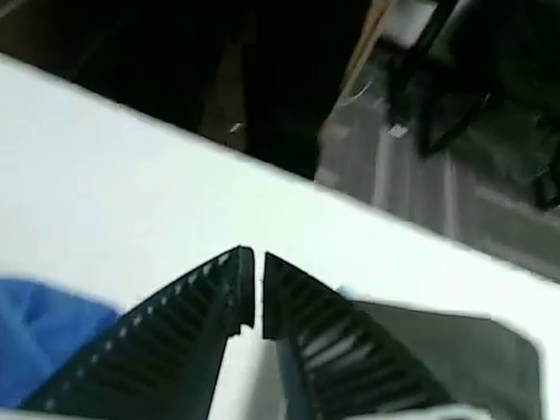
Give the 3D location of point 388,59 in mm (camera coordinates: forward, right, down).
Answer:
(2047, 405, -562)

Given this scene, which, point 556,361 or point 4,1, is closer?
point 556,361

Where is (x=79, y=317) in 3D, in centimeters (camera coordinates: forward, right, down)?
(37.8, -13.4, 7.1)

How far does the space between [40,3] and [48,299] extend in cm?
127.3

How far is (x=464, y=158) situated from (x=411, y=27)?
0.50 m

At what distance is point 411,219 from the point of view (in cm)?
153.4

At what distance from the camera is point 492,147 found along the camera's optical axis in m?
1.89

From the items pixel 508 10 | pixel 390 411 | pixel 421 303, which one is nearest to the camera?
pixel 390 411

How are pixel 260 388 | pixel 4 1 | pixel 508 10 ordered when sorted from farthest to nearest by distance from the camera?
pixel 508 10
pixel 4 1
pixel 260 388

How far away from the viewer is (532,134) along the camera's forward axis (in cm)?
201.2

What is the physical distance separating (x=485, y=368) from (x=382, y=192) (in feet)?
3.96

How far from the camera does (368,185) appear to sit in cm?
157.2

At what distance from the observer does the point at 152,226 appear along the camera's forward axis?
457 mm

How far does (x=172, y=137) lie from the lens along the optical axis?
0.52 metres

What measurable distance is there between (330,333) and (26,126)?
446 millimetres

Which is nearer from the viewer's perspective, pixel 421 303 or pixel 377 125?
pixel 421 303

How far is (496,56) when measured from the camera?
1556 mm

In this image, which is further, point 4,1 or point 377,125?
point 377,125

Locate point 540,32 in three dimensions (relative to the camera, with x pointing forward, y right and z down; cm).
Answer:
(156.6, 74.9, -50.9)

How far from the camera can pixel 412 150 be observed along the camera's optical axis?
68.44 inches

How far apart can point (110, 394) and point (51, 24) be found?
1631mm

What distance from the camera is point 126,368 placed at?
0.312 feet

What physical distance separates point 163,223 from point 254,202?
0.286 ft
